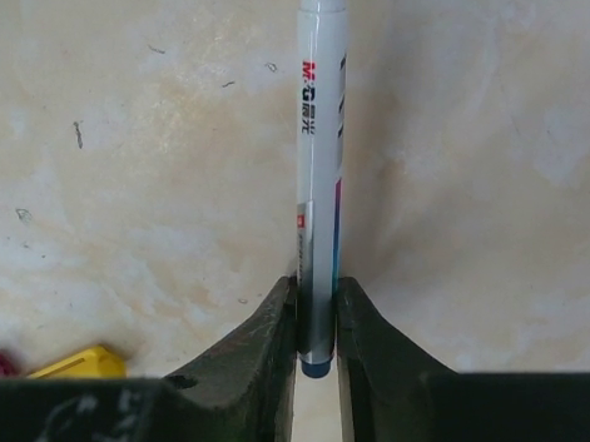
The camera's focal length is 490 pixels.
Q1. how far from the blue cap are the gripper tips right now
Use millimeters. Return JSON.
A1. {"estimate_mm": 27}

